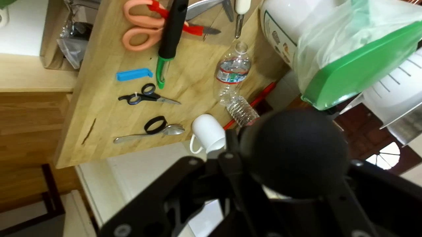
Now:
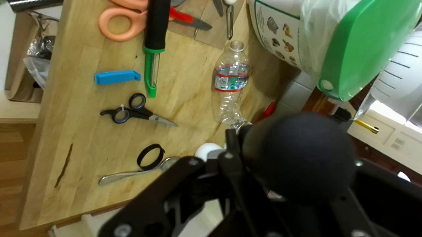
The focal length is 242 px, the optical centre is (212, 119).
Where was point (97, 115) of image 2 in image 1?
[115, 99]
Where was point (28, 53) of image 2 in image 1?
[61, 36]
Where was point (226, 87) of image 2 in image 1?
[226, 80]
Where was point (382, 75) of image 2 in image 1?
[375, 82]
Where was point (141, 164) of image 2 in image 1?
[147, 130]
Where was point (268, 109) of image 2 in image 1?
[267, 88]
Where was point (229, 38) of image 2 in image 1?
[237, 37]
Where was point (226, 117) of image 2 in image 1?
[224, 99]
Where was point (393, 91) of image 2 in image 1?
[380, 99]
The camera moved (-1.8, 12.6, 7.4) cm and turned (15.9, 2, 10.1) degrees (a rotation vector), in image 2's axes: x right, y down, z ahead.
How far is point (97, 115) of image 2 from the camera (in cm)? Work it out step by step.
Same point in image 1: (115, 99)
Lens distortion: small
Without the rotation = (115, 99) rotated by (-15.9, -2, -10.1) degrees = (106, 186)
Shift in y = 186 - 115 = 71 px
Pixels from centre = 186 - 119 = 67 px
Depth = (focal length * move down - pixels from centre * move ahead) / shift = (242 * 12.6 - 67 * 7.4) / 71 = (3049.2 - 495.8) / 71 = 2553.4 / 71 = 36.0 cm
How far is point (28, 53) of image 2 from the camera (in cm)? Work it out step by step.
Same point in image 1: (61, 36)
Lens distortion: small
Without the rotation = (61, 36) rotated by (-15.9, -2, -10.1) degrees = (49, 132)
Shift in y = 132 - 53 = 79 px
Pixels from centre = 132 - 119 = 13 px
Depth = (focal length * move down - pixels from centre * move ahead) / shift = (242 * 12.6 - 13 * 7.4) / 79 = (3049.2 - 96.2) / 79 = 2953 / 79 = 37.4 cm
